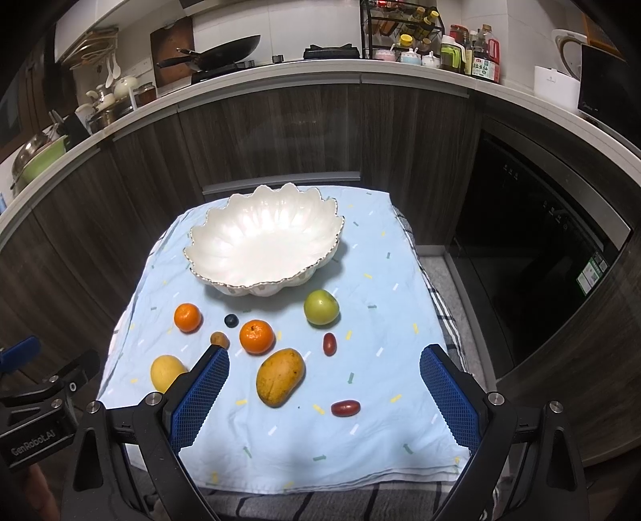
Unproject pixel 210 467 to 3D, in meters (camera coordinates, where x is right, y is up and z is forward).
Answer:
(-0.138, -0.231, 0.211)

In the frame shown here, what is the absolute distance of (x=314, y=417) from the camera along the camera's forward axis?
25.9 cm

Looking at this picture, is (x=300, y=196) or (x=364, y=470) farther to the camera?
(x=300, y=196)

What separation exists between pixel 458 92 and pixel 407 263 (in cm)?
62.2

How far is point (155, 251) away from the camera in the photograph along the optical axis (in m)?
0.475

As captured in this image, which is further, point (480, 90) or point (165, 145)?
point (165, 145)

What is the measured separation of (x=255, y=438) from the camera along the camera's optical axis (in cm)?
24.1

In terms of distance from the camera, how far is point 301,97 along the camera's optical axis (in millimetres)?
583

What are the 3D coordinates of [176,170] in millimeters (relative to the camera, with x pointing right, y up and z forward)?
(-540, 390, 733)

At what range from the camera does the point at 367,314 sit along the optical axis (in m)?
0.352

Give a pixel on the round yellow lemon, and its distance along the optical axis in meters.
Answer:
(166, 373), 0.249 meters

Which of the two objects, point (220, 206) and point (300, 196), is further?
point (220, 206)

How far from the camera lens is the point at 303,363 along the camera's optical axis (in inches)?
11.50

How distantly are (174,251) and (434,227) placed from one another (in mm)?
921

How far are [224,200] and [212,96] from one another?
1.184ft

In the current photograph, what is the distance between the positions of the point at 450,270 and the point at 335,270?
0.767 metres

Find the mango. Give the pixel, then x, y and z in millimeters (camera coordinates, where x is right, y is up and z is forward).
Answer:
[281, 377], at (-50, -116, 267)

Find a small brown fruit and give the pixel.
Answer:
[219, 340]

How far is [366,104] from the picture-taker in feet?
1.957

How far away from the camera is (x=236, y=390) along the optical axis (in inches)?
11.13
